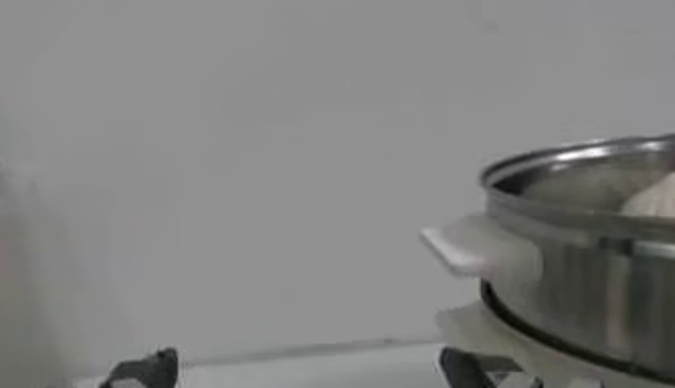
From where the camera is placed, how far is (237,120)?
0.689 metres

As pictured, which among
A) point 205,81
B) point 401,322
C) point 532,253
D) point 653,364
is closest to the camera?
point 653,364

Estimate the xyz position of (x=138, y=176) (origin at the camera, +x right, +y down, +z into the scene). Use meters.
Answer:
(-0.213, -0.018, 0.696)

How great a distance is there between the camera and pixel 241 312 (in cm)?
72.5

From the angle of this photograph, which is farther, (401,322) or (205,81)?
(401,322)

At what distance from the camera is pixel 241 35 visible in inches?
26.60

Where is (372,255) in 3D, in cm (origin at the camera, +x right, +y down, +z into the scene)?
(3.6, 6.6, 71.9)

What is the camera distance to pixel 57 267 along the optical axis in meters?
0.708

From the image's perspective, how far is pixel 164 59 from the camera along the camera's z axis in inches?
26.63

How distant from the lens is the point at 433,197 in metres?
0.711

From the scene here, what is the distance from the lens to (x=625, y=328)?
12.20 inches

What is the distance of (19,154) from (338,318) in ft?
1.272

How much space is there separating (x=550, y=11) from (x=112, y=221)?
499 millimetres

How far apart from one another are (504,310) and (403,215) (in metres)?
0.335

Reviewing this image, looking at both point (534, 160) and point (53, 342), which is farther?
point (53, 342)

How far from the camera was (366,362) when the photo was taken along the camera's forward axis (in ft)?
2.296

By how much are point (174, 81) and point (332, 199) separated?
20.4cm

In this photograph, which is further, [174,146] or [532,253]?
[174,146]

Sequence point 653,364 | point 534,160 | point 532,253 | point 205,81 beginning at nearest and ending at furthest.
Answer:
1. point 653,364
2. point 532,253
3. point 534,160
4. point 205,81

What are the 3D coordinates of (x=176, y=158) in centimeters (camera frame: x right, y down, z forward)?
(-17.1, -3.7, 69.4)

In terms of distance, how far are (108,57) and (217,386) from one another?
1.175ft

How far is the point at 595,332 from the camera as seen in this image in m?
0.321

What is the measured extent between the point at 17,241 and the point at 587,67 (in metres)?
0.625
